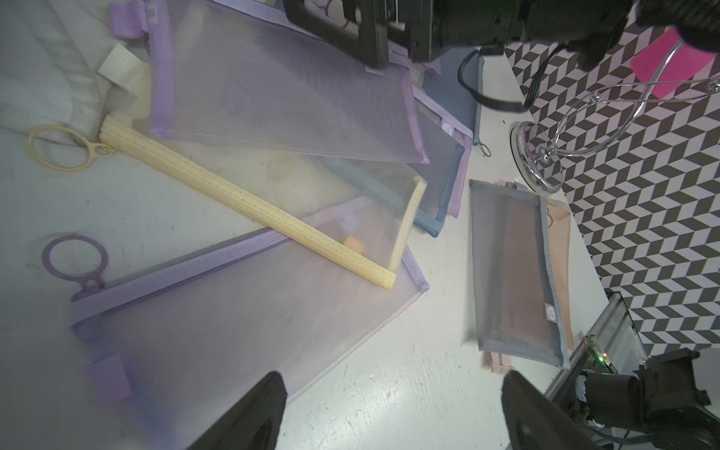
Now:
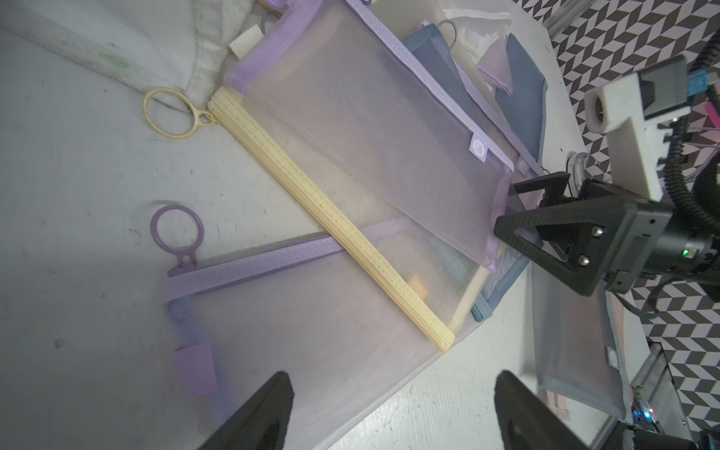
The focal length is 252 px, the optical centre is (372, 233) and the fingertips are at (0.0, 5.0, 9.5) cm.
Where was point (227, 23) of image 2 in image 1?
[89, 56]
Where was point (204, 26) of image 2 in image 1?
[65, 62]
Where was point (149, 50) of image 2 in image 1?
[24, 92]
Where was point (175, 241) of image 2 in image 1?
[77, 269]
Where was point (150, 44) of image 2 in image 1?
[26, 86]
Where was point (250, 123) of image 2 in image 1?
[148, 143]
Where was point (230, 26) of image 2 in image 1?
[93, 55]
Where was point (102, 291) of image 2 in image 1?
[2, 325]
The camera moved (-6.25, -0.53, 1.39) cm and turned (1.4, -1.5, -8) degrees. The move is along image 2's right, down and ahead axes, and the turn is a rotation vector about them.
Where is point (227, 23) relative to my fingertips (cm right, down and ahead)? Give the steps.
In image 1: (89, 56)
Lens distortion: small
Without the rotation = (89, 56) rotated by (-1.4, 1.5, 8) degrees = (134, 34)
Disparity in x = 134 - 227 = -93 px
Pixels from centre = 134 - 372 = -238 px
Depth = (focal length * move right - pixels from centre * move ahead) / disparity = (252 * (-6.25) - (-238) * 1.39) / (-93) = (-1575 - (-330.82)) / (-93) = -1244.18 / (-93) = 13.4 cm
Right of the camera: about -7.8 cm
Down from the camera: about -10.5 cm
Offset = (right, down, depth) - fingertips = (-7.8, -10.5, 13.4) - (0.0, 5.0, 9.5) = (-7.8, -15.5, 3.9) cm
Would the fingertips close on that exact spot? no
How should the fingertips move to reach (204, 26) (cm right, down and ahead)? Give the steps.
In image 1: (65, 62)
Lens distortion: small
Without the rotation = (65, 62) rotated by (-1.4, 1.5, 8) degrees = (111, 37)
Disparity in x = 111 - 204 = -93 px
Pixels from centre = 111 - 372 = -261 px
Depth = (focal length * move right - pixels from centre * move ahead) / disparity = (252 * (-6.25) - (-261) * 1.39) / (-93) = (-1575 - (-362.79)) / (-93) = -1212.21 / (-93) = 13.0 cm
Right of the camera: about -8.7 cm
Down from the camera: about -10.1 cm
Offset = (right, down, depth) - fingertips = (-8.7, -10.1, 13.0) - (0.0, 5.0, 9.5) = (-8.7, -15.1, 3.5) cm
Would the fingertips close on that exact spot? no
